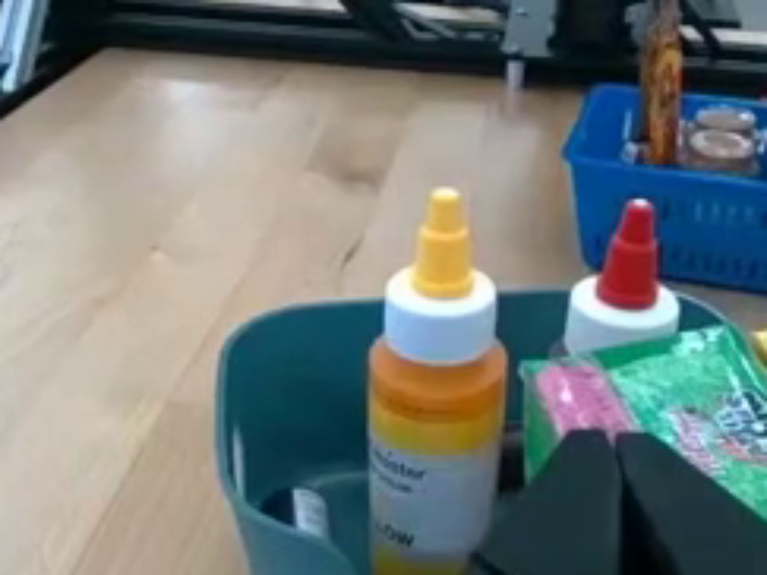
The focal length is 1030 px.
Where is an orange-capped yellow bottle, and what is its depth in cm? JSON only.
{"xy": [440, 355], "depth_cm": 24.9}
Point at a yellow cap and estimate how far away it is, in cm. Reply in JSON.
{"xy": [446, 235], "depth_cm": 24.3}
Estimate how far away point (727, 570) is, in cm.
7.4
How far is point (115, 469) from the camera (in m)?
0.34
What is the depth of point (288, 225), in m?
0.50
